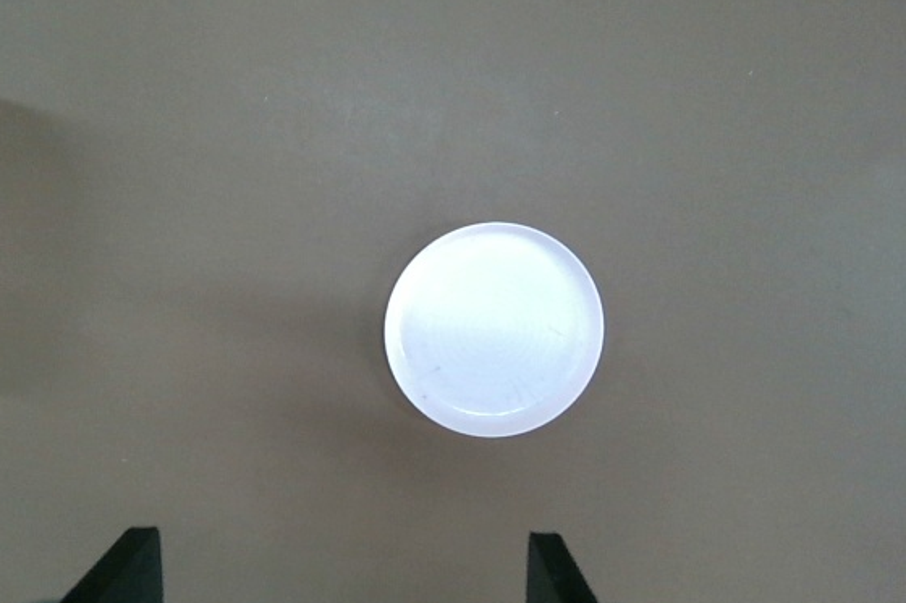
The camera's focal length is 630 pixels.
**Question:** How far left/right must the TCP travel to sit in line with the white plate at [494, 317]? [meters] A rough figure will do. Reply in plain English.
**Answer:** The horizontal offset in the image from the tool tip to the white plate at [494, 317] is 0.10 meters right.

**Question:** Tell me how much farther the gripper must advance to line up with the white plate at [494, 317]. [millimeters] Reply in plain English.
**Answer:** The along-axis distance from the fingertips to the white plate at [494, 317] works out to 376 millimeters.

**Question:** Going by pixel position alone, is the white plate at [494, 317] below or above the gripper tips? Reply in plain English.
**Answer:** The white plate at [494, 317] appears above the gripper tips in the camera image.

